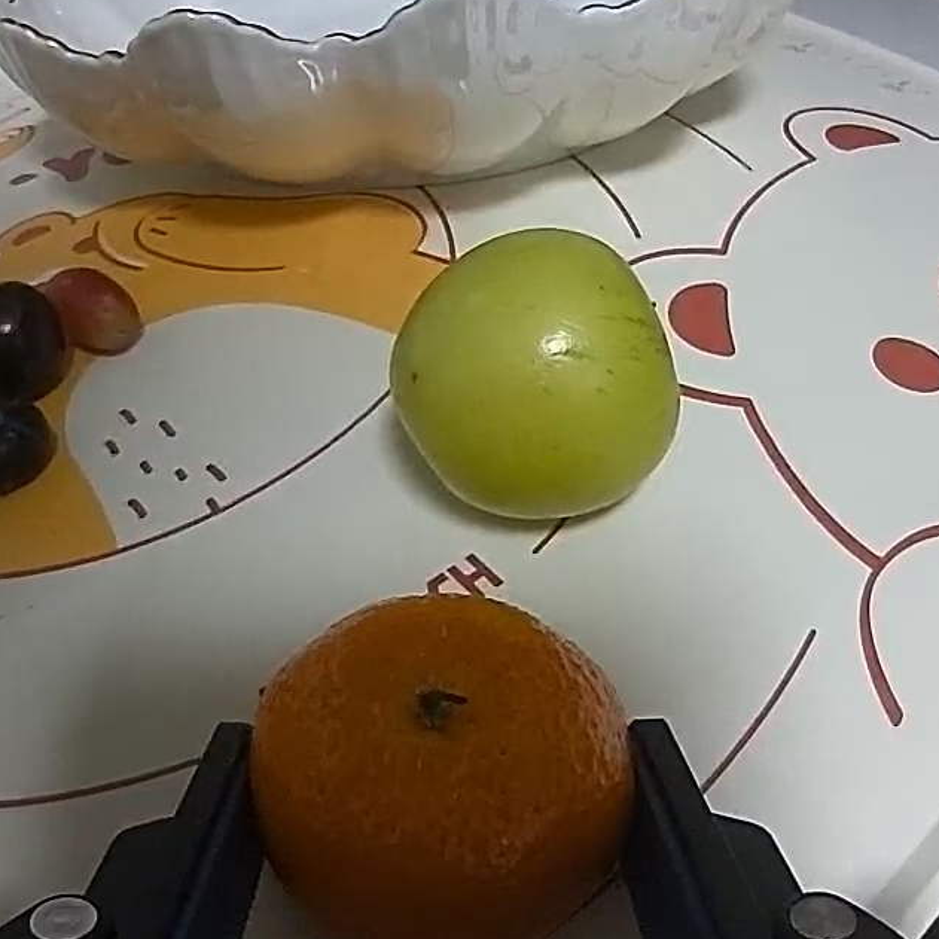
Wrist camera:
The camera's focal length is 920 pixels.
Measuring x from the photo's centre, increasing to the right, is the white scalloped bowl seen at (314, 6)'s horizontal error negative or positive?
negative

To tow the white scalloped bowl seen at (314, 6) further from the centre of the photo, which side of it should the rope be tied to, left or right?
left

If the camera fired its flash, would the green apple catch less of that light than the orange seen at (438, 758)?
yes

